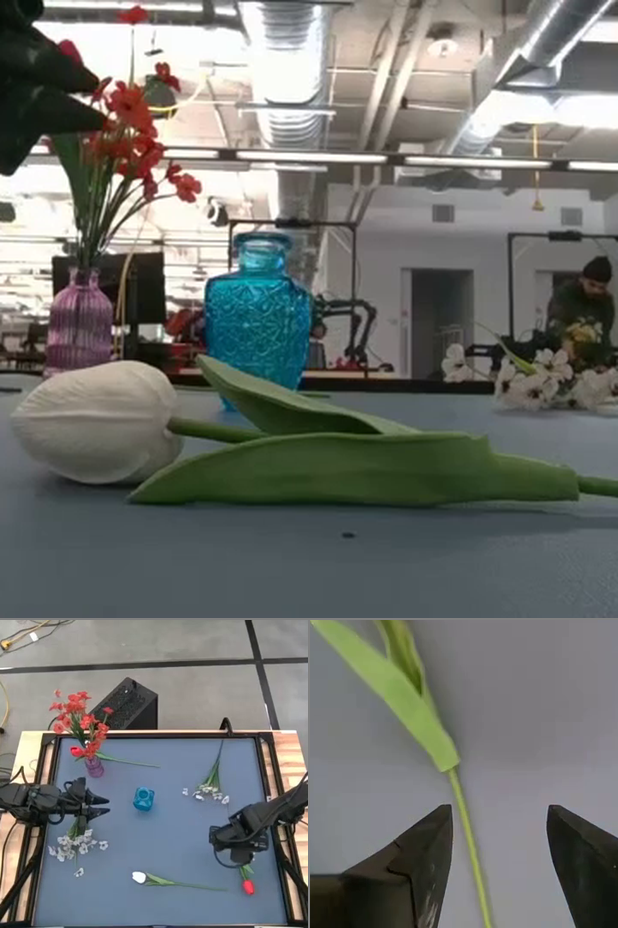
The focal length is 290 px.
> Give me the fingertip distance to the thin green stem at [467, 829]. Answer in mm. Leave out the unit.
83
